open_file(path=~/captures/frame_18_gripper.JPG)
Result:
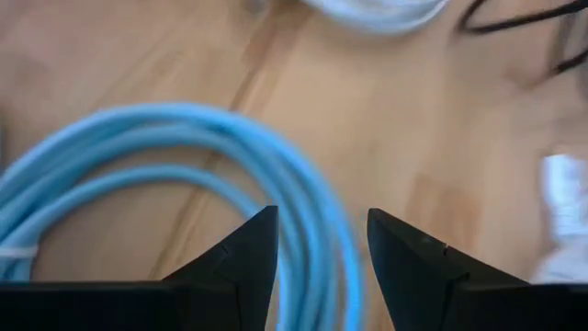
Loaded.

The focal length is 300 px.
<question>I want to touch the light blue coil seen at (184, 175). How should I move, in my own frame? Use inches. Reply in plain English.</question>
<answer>It's 2.4 inches left, 0.2 inches up and 1.2 inches forward.</answer>
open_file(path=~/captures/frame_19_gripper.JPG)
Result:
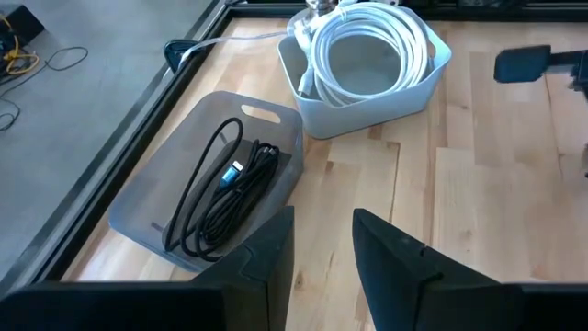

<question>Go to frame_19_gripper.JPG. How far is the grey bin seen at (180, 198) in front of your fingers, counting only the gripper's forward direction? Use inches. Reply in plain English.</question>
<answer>Approximately 9.7 inches.</answer>
